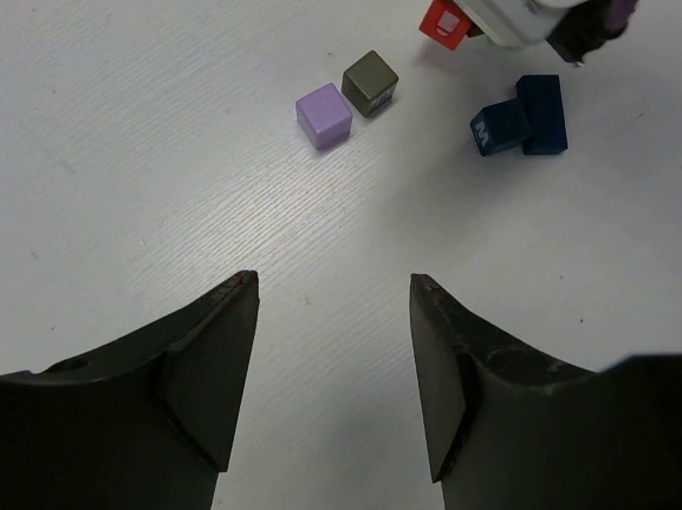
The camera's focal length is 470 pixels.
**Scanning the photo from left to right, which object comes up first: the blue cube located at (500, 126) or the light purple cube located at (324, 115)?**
the light purple cube

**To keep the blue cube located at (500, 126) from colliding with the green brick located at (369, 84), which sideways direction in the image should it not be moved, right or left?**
left

